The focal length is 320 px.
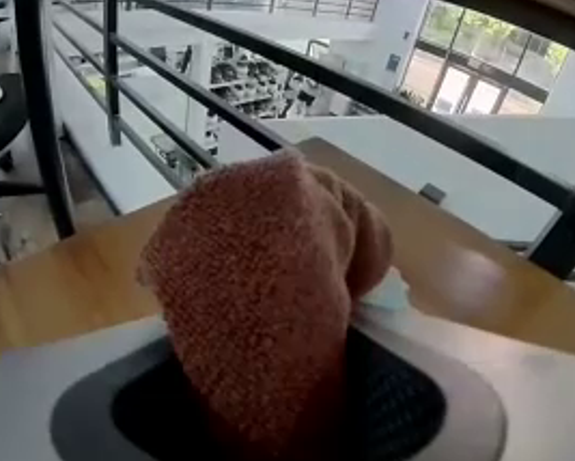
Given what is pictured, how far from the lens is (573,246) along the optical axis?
0.354 m

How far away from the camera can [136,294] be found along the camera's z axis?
0.213 metres

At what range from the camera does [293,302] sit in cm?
7.8

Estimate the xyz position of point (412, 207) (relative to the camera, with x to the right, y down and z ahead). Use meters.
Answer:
(0.135, -0.021, 0.343)

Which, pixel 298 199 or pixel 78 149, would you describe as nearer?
pixel 298 199

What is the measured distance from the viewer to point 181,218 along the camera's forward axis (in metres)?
0.078

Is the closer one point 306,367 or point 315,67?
point 306,367

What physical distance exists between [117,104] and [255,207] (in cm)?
141.5

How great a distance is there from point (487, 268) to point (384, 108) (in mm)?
262

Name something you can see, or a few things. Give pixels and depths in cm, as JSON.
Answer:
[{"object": "rust-brown cloth", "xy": [259, 291], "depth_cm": 7.5}]

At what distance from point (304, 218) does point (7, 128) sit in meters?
1.081

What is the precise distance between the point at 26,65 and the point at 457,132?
0.701 metres

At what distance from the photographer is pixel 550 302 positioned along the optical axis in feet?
0.914

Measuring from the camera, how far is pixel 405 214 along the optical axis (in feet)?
1.097

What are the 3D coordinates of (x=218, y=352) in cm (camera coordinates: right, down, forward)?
(-1.6, 2.9, 7.7)

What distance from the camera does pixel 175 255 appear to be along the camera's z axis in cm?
7.6

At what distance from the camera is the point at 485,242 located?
32.7 cm

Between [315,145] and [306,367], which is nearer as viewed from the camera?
[306,367]
